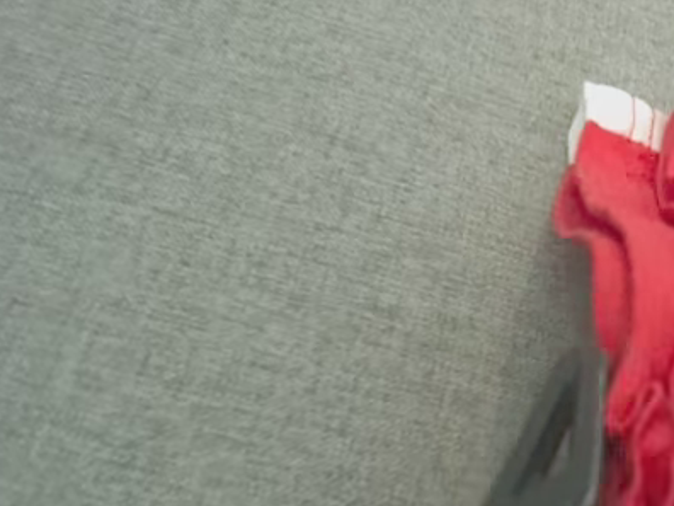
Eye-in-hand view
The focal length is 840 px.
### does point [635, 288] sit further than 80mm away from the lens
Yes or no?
yes

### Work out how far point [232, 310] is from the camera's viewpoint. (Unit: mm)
About 158mm.

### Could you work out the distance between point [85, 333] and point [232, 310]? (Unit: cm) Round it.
That's roughly 2cm.

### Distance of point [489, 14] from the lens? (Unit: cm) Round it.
The camera is 21cm from point [489, 14].

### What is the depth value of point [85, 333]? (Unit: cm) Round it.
About 15cm.

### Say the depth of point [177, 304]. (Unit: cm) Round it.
The depth is 16cm.

